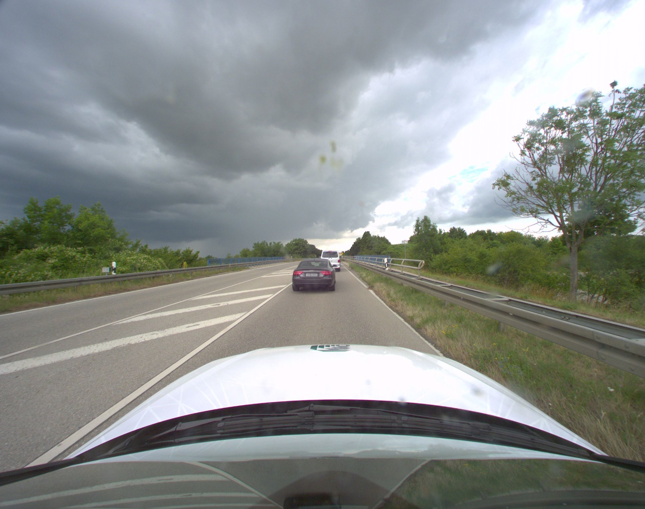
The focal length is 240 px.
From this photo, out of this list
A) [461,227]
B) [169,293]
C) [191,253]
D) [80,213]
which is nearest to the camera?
[169,293]

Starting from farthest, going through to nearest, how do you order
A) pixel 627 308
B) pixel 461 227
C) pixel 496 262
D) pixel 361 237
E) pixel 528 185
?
pixel 461 227
pixel 361 237
pixel 496 262
pixel 528 185
pixel 627 308

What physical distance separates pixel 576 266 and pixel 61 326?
14402mm

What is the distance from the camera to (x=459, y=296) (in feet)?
15.7

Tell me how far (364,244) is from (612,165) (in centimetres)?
5508

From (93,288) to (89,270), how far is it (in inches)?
180

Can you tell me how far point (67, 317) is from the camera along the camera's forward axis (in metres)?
6.14

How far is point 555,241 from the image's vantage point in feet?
218

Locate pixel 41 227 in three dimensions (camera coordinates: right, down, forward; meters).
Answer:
(-16.78, -1.48, 14.17)

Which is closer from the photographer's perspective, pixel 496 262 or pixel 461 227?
pixel 496 262

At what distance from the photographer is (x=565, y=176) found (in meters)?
7.97

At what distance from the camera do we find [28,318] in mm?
6169

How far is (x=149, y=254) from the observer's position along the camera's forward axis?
759 inches

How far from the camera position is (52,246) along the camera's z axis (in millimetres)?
13293

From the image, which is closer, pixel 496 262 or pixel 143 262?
pixel 496 262

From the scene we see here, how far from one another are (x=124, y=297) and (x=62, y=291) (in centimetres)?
221

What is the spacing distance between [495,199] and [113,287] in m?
16.1

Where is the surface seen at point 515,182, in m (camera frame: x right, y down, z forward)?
(6.27, -2.32, 8.02)

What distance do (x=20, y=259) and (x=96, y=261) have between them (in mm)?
4148

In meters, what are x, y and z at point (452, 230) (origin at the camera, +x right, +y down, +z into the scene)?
(38.53, -6.96, 74.06)

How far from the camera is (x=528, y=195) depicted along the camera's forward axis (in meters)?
7.91

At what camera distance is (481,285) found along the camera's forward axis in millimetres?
9796

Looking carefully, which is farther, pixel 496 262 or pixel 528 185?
pixel 496 262
